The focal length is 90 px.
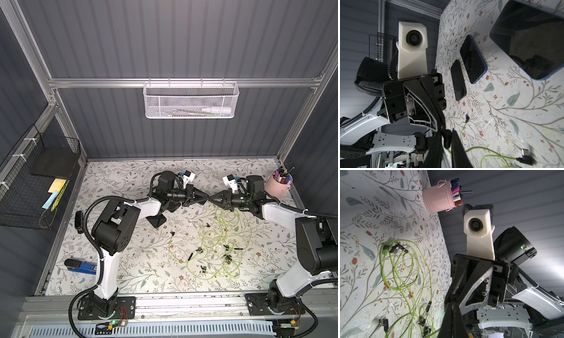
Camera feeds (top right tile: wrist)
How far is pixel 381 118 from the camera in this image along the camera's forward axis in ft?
0.823

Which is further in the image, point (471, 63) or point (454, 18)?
point (454, 18)

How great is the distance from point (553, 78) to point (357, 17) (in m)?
0.883

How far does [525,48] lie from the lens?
0.161 m

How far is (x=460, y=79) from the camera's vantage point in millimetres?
348

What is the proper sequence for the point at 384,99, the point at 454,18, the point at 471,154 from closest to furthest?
the point at 471,154, the point at 384,99, the point at 454,18

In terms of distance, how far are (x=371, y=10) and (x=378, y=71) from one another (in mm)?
651

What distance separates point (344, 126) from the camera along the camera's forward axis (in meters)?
0.265

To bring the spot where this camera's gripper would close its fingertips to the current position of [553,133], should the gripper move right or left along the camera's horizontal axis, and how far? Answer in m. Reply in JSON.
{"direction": "right", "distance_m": 0.139}

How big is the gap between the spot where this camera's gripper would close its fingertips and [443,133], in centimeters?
1.2

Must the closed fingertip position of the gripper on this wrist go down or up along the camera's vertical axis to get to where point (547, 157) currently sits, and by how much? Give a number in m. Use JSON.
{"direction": "down", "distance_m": 0.045}

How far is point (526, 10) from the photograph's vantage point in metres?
0.159

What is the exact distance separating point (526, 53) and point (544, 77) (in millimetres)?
43

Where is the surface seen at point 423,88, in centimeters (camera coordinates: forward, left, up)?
(12.4, 3.9, -0.6)

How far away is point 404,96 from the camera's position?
0.455 ft

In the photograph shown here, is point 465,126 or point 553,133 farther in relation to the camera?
point 465,126

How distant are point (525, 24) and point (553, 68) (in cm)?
8.0

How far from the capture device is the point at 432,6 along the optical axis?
0.650 meters

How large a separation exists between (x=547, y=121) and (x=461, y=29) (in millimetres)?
358

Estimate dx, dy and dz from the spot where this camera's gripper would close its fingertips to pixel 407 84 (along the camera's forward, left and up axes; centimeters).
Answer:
(3.0, 5.7, 4.9)

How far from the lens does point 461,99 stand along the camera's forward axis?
0.346 metres

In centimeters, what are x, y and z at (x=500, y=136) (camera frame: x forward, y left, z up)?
(20.0, -10.0, -10.0)

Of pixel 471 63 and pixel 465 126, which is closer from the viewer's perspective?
pixel 471 63

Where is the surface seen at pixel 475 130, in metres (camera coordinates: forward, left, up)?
(0.271, -0.066, -0.122)

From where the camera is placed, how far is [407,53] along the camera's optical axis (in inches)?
4.92

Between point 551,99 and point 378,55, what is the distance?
778mm

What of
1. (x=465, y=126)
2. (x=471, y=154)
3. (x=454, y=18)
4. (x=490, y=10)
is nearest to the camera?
(x=471, y=154)
